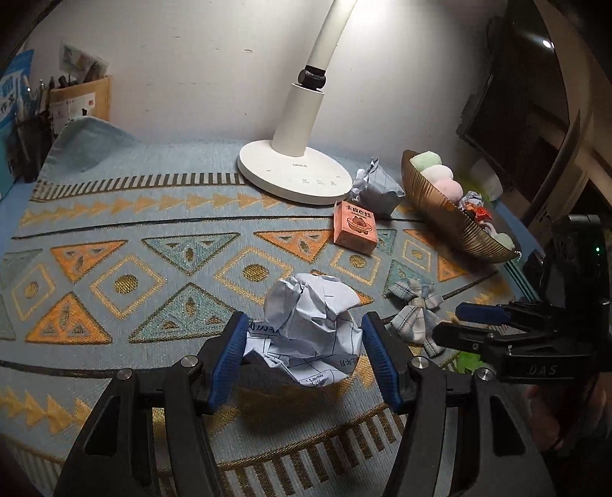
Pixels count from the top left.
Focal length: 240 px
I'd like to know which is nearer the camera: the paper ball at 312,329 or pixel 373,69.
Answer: The paper ball at 312,329.
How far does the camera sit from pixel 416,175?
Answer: 27.5 cm.
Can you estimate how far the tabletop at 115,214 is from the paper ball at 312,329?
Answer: 20.3 cm.
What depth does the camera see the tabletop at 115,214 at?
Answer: 16.5 cm.
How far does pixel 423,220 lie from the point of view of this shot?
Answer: 34.4 cm.
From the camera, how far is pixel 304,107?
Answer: 25.8 cm.
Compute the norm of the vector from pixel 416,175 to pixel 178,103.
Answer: 34.8 cm.
